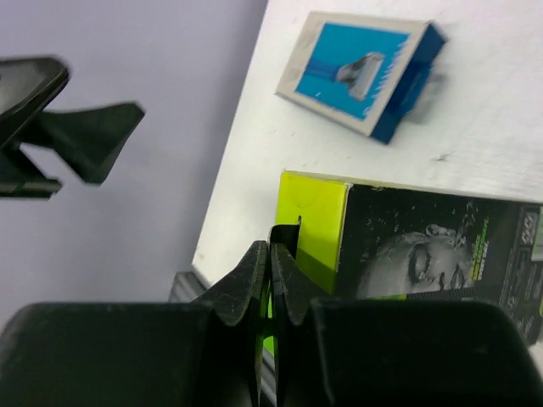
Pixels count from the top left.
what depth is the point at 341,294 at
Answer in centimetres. 13.3 cm
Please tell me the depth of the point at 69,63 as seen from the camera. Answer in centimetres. 48.7 cm
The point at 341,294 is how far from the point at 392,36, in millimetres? 294 mm
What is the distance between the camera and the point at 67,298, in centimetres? 58.1 cm
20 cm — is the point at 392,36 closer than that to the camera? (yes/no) No
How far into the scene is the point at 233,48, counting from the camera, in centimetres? 62.4 cm
